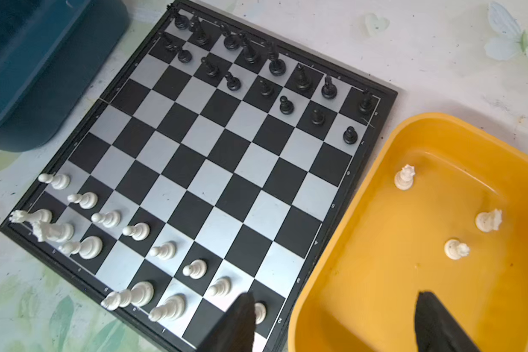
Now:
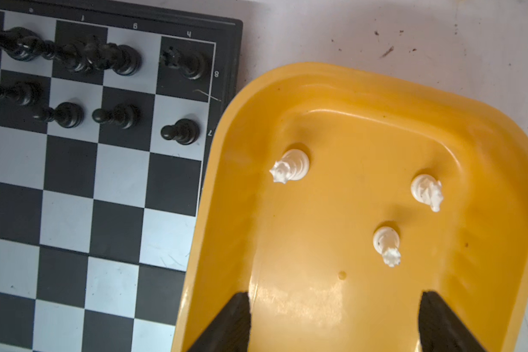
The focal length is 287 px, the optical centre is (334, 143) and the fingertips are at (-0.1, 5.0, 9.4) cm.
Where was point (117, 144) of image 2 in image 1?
[306, 131]
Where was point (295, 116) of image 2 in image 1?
[412, 152]
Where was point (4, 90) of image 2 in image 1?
[256, 84]
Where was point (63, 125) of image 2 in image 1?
[283, 111]
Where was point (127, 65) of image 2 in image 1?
[328, 93]
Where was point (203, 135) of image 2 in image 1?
[358, 142]
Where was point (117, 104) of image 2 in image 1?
[315, 111]
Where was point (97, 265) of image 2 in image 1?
[263, 197]
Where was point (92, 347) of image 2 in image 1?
[235, 252]
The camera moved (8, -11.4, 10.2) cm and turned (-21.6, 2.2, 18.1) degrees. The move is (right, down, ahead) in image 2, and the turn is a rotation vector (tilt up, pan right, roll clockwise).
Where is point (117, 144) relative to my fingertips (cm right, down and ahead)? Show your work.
In image 1: (306, 131)
Lens distortion: small
With the camera's turn undone = (306, 131) rotated by (21.6, -2.2, -18.1) degrees = (271, 29)
Disparity in x = 271 − 117 = 154 px
Pixels from centre = 271 − 334 = -63 px
Depth = (focal length × move right − pixels from centre × move ahead) / disparity = (287 × 8 − (-63) × 10.2) / 154 = (2296 − (-642.6)) / 154 = 2938.6 / 154 = 19.1 cm
Right of the camera = (x − centre x) × depth / focal length = (117 − 334) × 19.1 / 287 = -14.4 cm
Down from the camera = (y − centre y) × depth / focal length = (144 − 143) × 19.1 / 287 = 0.1 cm
Offset = (right, down, depth) − fingertips = (-14.4, 0.1, 19.1) − (-0.1, 5.0, 9.4) = (-14.3, -4.9, 9.7) cm
Would the fingertips close on that exact spot? no
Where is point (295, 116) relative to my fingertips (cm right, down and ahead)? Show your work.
In image 1: (412, 152)
Lens distortion: small
With the camera's turn undone = (412, 152) rotated by (21.6, -2.2, -18.1) degrees = (387, 16)
Disparity in y = 16 − 116 = -100 px
Pixels from centre = 16 − 143 = -127 px
Depth = (focal length × move down − pixels from centre × move ahead) / disparity = (287 × (-11.4) − (-127) × 10.2) / (-100) = (-3271.8 − (-1295.4)) / (-100) = -1976.4 / (-100) = 19.8 cm
Right of the camera ≈ -2.7 cm
Down from the camera ≈ -1.7 cm
Offset = (right, down, depth) − fingertips = (-2.7, -1.7, 19.8) − (-0.1, 5.0, 9.4) = (-2.6, -6.7, 10.4) cm
Would the fingertips close on that exact spot? no
